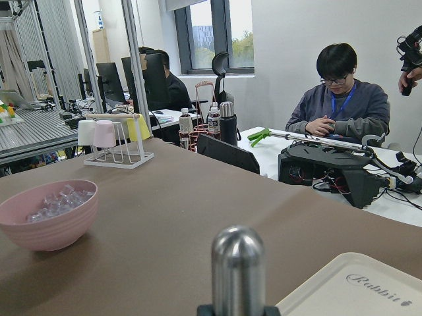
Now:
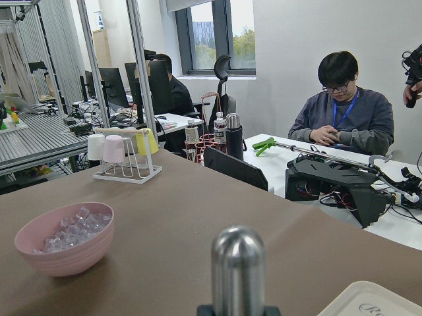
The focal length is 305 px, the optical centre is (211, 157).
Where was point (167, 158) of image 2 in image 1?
[160, 146]
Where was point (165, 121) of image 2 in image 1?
[162, 115]
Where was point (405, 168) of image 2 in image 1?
[400, 153]
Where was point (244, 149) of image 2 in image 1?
[239, 139]
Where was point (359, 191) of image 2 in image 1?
[352, 173]
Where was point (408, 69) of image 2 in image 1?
[403, 54]
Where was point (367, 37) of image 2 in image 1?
[365, 33]
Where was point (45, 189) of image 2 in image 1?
[33, 173]
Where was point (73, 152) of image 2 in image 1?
[67, 144]
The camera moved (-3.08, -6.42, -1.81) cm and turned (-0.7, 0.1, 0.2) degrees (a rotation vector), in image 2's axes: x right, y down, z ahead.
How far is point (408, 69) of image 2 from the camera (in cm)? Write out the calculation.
Same point in image 1: (403, 54)
Lens distortion: small
With the camera's turn undone = (403, 54) rotated by (0.7, -0.1, -0.2) degrees = (403, 49)
Shift in y = 49 - 69 = -20 px
Pixels from centre = 49 - 157 = -108 px
Depth = (focal length * move down - pixels from centre * move ahead) / shift = (305 * (-6.42) - (-108) * (-1.81)) / (-20) = (-1958.1 - 195.48) / (-20) = -2153.58 / (-20) = 107.7 cm
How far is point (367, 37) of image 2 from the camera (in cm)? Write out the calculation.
Same point in image 1: (365, 33)
Lens distortion: small
With the camera's turn undone = (365, 33) rotated by (0.7, -0.1, -0.2) degrees = (365, 28)
Shift in y = 28 - 37 = -9 px, too small to triangulate
Depth by eye ≈ 225.2 cm
